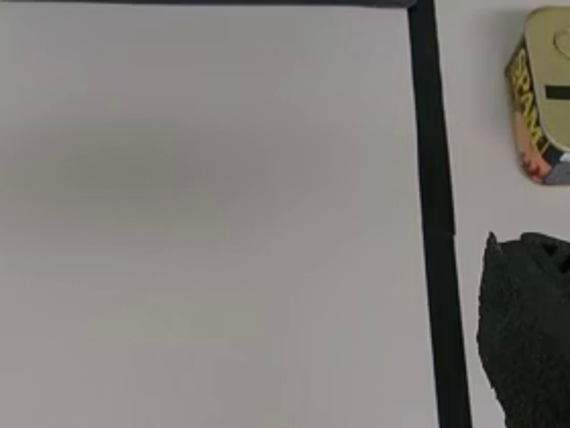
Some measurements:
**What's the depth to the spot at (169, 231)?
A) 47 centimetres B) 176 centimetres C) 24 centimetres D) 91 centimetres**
A) 47 centimetres

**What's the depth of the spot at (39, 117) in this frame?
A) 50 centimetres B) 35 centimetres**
A) 50 centimetres

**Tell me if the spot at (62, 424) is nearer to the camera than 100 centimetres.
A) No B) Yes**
B) Yes

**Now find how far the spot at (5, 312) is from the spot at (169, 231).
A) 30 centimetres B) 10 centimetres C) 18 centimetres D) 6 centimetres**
B) 10 centimetres

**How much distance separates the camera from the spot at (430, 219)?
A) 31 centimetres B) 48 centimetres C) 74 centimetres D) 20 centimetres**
B) 48 centimetres

